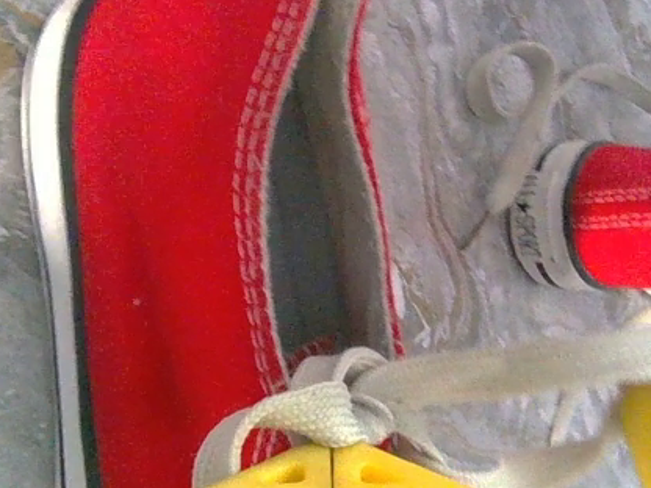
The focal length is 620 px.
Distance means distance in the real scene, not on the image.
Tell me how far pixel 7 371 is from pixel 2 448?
16 millimetres

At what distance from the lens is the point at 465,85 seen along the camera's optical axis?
24.4 cm

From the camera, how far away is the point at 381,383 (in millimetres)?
99

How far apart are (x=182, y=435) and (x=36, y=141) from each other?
2.77 inches

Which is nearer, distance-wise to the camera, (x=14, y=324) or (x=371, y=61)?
(x=14, y=324)

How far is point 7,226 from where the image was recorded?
0.429ft

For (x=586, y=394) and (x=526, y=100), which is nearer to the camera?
(x=526, y=100)

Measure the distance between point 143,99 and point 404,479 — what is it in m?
0.08

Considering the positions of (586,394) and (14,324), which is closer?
(14,324)

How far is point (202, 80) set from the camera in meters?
0.10

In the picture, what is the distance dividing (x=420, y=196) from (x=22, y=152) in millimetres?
136

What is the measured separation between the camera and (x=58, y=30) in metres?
0.13

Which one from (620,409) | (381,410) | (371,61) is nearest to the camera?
(381,410)

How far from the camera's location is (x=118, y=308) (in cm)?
11.4

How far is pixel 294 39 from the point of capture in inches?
3.97

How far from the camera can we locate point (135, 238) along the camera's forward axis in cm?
11.0

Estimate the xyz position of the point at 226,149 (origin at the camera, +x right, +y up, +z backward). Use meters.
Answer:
(-0.017, 0.016, -0.104)

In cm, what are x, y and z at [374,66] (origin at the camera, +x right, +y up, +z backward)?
(1.7, 6.0, -21.0)

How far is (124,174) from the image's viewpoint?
0.11 m

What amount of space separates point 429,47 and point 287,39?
5.59 inches

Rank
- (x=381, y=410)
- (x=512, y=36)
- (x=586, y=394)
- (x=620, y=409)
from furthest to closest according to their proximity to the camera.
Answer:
(x=586, y=394), (x=512, y=36), (x=620, y=409), (x=381, y=410)

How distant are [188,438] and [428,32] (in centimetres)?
17.7

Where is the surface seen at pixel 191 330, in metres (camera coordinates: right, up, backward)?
(-0.023, -0.015, -0.107)
